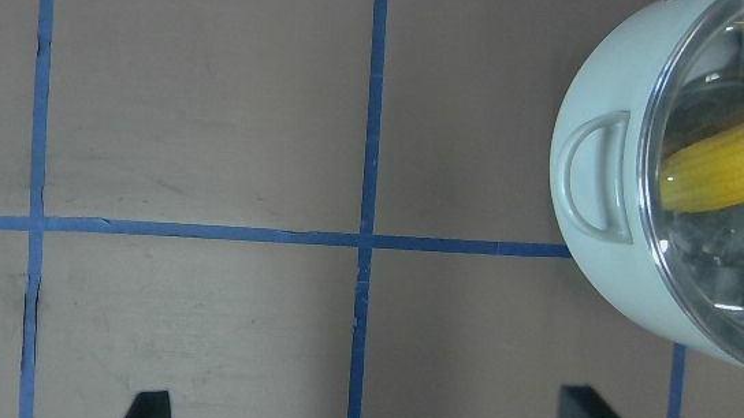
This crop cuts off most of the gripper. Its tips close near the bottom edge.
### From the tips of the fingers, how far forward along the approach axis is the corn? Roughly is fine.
9 inches

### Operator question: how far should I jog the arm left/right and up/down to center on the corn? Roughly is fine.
right: 9 inches / up: 1 inch

